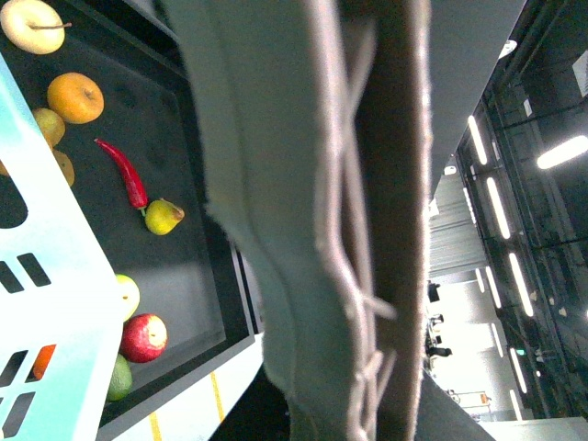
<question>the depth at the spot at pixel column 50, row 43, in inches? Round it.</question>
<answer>It's about 23 in away.</answer>
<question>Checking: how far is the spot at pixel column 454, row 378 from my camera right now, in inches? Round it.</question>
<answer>Maybe 3 in.</answer>
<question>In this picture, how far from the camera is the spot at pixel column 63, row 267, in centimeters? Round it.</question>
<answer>It's 23 cm away.</answer>
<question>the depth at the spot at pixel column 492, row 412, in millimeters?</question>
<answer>It's 61 mm away.</answer>
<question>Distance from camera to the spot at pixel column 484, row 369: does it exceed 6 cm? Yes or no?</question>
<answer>yes</answer>
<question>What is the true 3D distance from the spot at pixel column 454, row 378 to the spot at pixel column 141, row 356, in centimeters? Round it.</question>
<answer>Close to 63 cm.</answer>
